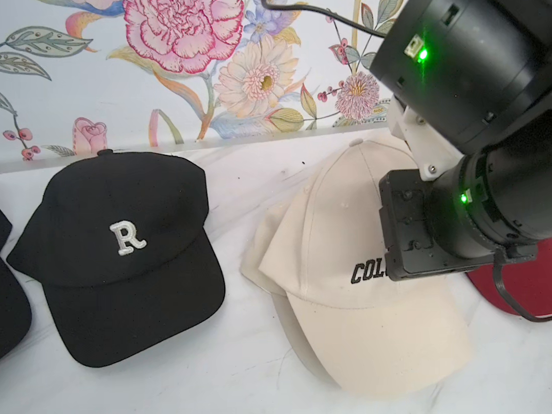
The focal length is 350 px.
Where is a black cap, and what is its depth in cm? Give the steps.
Pixel: (115, 248)
Endpoints: (79, 161), (164, 339)
Span in the image = √((164 - 79)² + (339 - 161)²) = 197 px
Physical span ≈ 19.9 cm
Depth = focal length · physical span / span in the image = 350 · 19.9 / 197 = 35.4 cm
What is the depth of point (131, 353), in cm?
32.3
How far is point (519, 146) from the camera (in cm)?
14.7
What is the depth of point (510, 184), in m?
0.153
